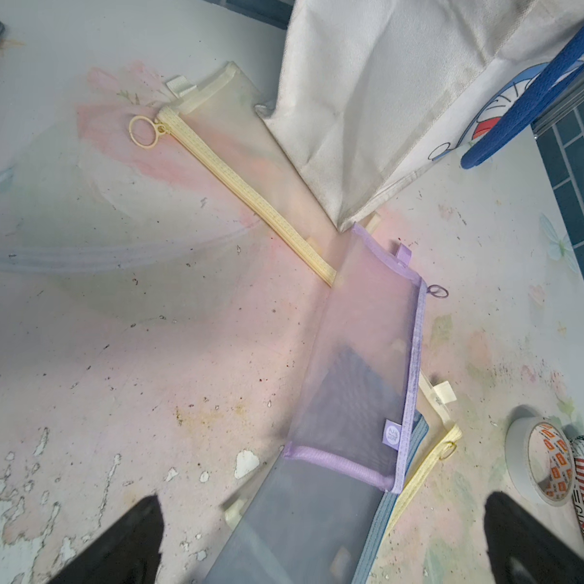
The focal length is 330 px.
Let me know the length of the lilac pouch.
24.7cm
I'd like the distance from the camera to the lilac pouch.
31.5cm
